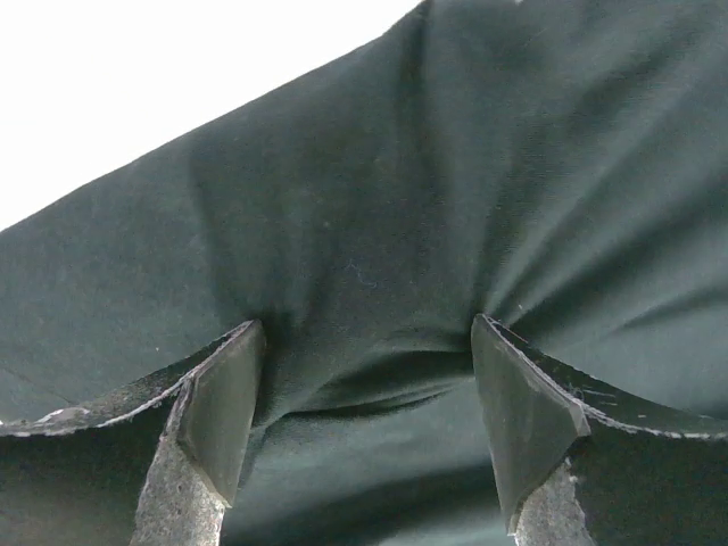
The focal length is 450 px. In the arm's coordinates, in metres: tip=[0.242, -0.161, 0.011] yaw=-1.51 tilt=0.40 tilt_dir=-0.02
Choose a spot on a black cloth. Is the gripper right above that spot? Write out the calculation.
Black cloth: pixel (514, 162)
Going straight down, the gripper lands at: (365, 330)
Gap right in the picture ≈ 0.042 m
Gap up in the picture ≈ 0.056 m
Picture right, in the arm's axes = (cos(yaw), sin(yaw)) = (cos(-1.51), sin(-1.51)) = (0.061, -0.998)
Picture up, in the arm's axes = (-sin(yaw), cos(yaw)) = (0.998, 0.061)
Move = gap right × picture right + gap up × picture up = 0.042 × (0.061, -0.998) + 0.056 × (0.998, 0.061) = (0.058, -0.038) m
New position = tip + move = (0.242, -0.161) + (0.058, -0.038) = (0.300, -0.199) m
Distance to move = √(0.058² + (-0.038)²) = 0.069 m
Lined up (within 0.02 m)? 0.069 ≥ 0.02, so no
